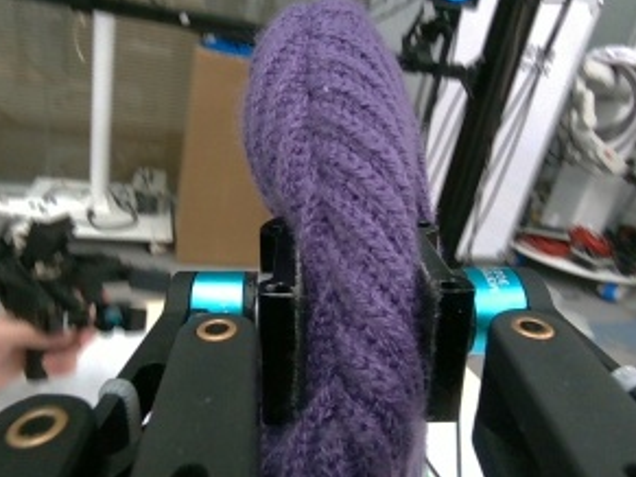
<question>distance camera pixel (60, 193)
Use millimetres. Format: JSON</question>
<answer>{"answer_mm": 2261}</answer>
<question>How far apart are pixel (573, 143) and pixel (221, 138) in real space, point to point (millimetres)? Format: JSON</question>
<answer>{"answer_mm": 1834}</answer>
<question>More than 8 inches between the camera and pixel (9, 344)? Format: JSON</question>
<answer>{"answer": true}</answer>
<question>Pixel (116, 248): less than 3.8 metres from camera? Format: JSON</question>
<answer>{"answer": true}</answer>
